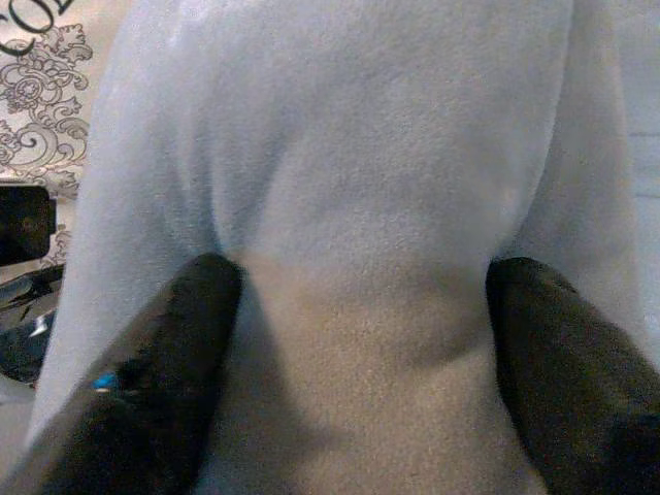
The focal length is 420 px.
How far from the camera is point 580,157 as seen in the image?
0.10 metres

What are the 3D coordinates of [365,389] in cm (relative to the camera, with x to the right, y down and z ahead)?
(0.7, 2.6, 7.5)

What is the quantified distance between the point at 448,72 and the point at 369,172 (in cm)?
2.3

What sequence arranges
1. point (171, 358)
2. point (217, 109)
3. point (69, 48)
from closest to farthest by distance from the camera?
point (171, 358), point (217, 109), point (69, 48)

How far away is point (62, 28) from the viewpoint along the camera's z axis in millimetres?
598

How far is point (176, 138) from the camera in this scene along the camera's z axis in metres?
0.10

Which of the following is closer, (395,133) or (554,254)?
(395,133)

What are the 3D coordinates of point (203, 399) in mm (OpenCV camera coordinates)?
(-22, 27, 73)

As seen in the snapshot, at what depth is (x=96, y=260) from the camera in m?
0.10

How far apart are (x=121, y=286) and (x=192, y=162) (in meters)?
0.04

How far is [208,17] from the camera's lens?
0.09 m

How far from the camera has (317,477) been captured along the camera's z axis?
0.07 m

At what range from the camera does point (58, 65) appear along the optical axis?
595mm

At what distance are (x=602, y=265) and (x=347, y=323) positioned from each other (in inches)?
2.67

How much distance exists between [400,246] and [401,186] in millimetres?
11

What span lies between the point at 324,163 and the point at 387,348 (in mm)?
37

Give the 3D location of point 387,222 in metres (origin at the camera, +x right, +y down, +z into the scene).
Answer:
(0.011, -0.004, 0.079)

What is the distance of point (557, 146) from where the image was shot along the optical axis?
0.10 metres

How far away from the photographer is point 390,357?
0.08m

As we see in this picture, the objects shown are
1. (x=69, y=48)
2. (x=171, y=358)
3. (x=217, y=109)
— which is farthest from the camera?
(x=69, y=48)

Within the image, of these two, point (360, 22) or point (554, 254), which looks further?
point (554, 254)

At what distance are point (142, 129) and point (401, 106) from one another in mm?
61

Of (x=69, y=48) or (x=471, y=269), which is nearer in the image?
(x=471, y=269)
